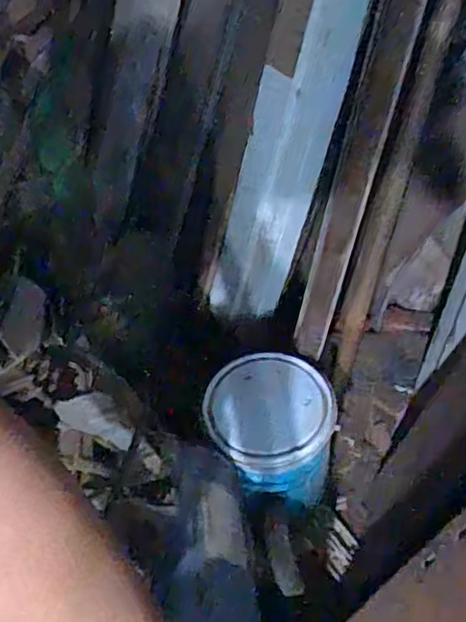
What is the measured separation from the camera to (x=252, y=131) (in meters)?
0.928

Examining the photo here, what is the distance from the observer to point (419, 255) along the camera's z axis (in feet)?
3.805

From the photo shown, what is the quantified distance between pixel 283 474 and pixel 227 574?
0.164 metres

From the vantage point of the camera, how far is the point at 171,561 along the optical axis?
63.1 centimetres

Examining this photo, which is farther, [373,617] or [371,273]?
[371,273]

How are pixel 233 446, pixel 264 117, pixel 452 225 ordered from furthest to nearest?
1. pixel 452 225
2. pixel 264 117
3. pixel 233 446

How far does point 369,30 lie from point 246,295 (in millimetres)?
489

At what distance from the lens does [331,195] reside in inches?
36.95

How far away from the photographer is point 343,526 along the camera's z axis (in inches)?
37.02

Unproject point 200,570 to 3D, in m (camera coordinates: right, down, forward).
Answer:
(-0.034, 0.273, 0.665)

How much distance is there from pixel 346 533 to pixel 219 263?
483 mm

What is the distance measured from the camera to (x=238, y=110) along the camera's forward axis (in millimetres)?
906

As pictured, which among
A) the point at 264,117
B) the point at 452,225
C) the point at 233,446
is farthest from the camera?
the point at 452,225

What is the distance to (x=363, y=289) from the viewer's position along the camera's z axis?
1.195 m

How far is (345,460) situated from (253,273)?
1.134ft

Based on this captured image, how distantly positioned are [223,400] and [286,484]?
0.463 feet

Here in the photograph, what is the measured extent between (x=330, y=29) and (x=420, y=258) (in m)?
0.530

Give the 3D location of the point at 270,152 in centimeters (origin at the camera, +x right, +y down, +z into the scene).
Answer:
(5.6, -23.9, 95.3)

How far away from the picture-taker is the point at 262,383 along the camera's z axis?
0.893 metres

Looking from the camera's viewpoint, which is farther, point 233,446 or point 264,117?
point 264,117

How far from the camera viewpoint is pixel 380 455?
102.5 cm

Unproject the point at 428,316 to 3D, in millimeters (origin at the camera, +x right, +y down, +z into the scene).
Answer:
(351, 11, 1128)

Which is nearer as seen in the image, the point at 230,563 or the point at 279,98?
the point at 230,563
